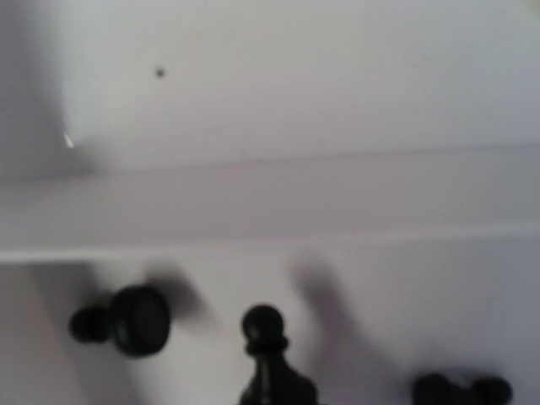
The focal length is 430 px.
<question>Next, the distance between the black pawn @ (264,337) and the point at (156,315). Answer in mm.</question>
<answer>Approximately 26 mm.</answer>
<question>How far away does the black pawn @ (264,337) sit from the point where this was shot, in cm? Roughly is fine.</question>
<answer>Close to 8 cm.</answer>
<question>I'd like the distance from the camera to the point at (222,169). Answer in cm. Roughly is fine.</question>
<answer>8 cm.</answer>
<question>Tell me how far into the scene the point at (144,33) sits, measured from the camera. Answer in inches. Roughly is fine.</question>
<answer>I'd say 3 in.</answer>
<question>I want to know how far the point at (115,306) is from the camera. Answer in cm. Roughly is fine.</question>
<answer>Somewhere near 8 cm.</answer>
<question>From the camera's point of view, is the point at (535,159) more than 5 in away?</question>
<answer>no</answer>
